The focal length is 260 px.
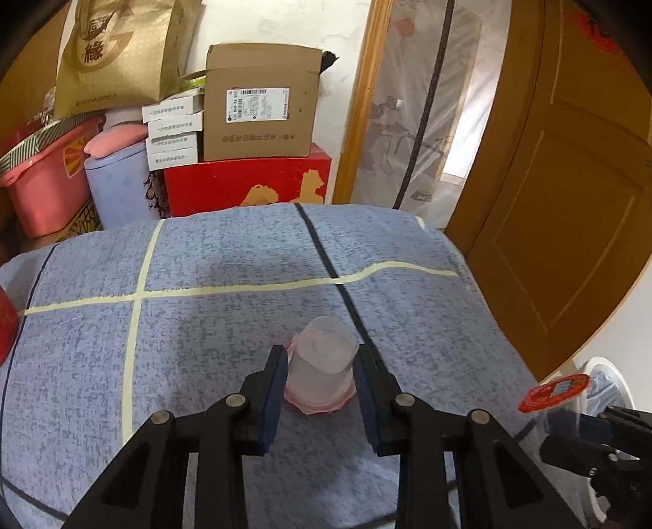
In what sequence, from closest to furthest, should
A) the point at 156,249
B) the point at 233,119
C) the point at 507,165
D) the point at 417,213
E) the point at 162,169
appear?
the point at 156,249 < the point at 233,119 < the point at 162,169 < the point at 507,165 < the point at 417,213

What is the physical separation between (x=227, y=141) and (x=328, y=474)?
56.7 centimetres

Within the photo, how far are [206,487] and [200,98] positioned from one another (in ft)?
1.90

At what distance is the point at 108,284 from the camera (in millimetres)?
154

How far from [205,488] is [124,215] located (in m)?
0.64

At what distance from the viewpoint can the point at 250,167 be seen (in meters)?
0.52

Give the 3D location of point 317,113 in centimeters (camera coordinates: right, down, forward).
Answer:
(-2.3, -43.2, 63.6)

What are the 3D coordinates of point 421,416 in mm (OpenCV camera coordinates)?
(30, 47, 65)

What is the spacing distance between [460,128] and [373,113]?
0.49 meters

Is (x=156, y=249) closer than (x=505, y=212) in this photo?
Yes

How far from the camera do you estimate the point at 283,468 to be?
94 millimetres

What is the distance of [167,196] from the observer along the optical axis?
499 millimetres

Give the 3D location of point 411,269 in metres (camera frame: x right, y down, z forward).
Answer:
(0.076, 0.004, 0.219)

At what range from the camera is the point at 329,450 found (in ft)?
0.34

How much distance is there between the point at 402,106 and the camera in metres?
0.91

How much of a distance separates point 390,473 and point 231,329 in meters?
0.13

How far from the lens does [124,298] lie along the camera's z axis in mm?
149

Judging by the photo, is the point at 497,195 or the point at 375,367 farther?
the point at 497,195

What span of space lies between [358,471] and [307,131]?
592 mm

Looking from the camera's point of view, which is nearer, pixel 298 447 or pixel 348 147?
pixel 298 447

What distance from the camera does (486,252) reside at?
106.3 centimetres

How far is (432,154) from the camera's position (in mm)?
1098

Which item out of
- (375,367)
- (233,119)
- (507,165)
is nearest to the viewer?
(375,367)
